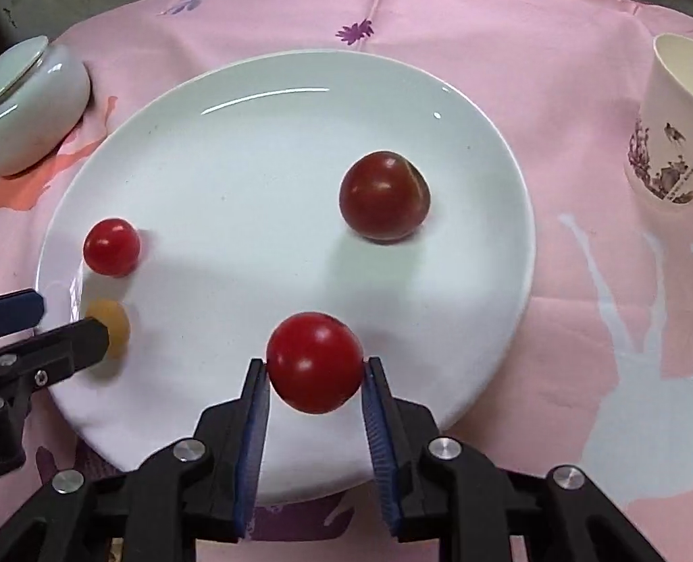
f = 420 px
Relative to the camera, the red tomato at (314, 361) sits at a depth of 11.1cm.
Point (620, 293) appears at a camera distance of 17.2cm.
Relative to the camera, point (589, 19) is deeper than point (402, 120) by 4.1cm.
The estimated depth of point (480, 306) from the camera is 16.5cm.
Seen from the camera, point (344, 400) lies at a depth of 11.5cm.
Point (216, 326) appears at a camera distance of 18.9cm.
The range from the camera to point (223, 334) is 18.7cm.
